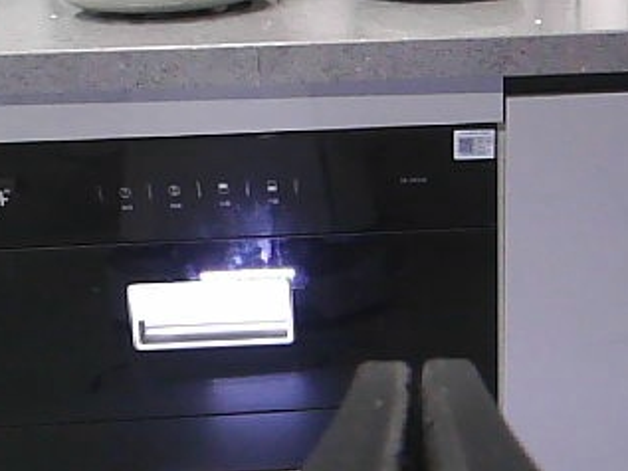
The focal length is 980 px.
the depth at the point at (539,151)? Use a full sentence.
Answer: The depth of the point at (539,151) is 0.941 m.
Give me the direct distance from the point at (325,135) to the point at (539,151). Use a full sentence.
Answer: The straight-line distance between the point at (325,135) and the point at (539,151) is 0.210 m.
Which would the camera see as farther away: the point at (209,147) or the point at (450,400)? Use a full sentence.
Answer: Of the point at (209,147) and the point at (450,400), the one farther from the camera is the point at (209,147).
